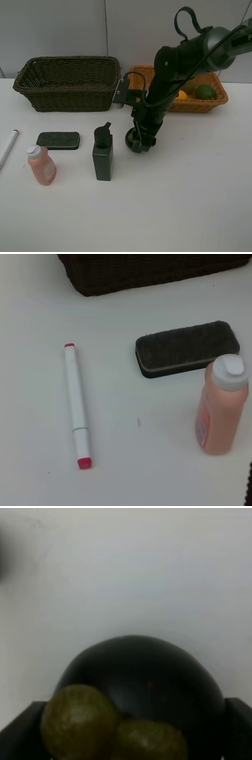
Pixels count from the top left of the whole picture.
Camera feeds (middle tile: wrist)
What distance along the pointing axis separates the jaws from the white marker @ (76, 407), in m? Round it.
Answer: 0.27 m
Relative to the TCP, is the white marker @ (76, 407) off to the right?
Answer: Nope
